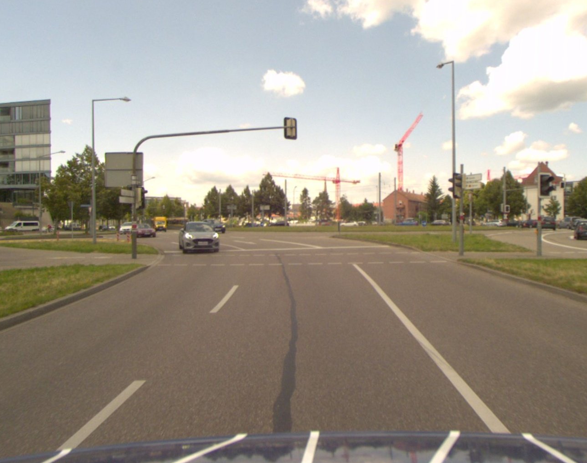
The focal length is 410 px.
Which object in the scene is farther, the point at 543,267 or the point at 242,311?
the point at 543,267

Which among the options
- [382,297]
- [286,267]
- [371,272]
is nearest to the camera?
[382,297]

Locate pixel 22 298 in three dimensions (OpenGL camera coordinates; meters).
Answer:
(-5.69, -1.41, -9.11)

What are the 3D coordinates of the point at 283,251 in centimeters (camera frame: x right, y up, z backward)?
(-48, -102, -2174)

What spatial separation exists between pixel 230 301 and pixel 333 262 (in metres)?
7.74

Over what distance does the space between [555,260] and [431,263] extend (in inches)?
194

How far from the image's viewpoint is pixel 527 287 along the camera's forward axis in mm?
8442

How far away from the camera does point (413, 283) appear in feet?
33.2

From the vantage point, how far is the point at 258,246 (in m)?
25.8

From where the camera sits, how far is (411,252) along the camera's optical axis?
1909 cm

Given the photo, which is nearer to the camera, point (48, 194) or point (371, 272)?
point (371, 272)

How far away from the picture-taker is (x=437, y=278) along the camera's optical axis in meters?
10.8

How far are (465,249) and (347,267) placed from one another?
7.35 meters

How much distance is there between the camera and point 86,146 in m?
65.5

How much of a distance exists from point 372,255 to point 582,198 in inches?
2761

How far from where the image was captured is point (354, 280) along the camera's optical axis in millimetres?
11055

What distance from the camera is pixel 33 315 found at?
7.64 meters

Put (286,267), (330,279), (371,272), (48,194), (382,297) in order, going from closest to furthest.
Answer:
(382,297)
(330,279)
(371,272)
(286,267)
(48,194)

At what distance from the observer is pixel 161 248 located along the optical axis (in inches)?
992

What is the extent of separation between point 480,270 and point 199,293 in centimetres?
754

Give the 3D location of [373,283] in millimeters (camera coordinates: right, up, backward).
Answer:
(2032, -1318, -10354)

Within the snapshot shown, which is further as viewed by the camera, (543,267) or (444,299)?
(543,267)

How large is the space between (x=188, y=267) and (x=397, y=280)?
27.2 ft
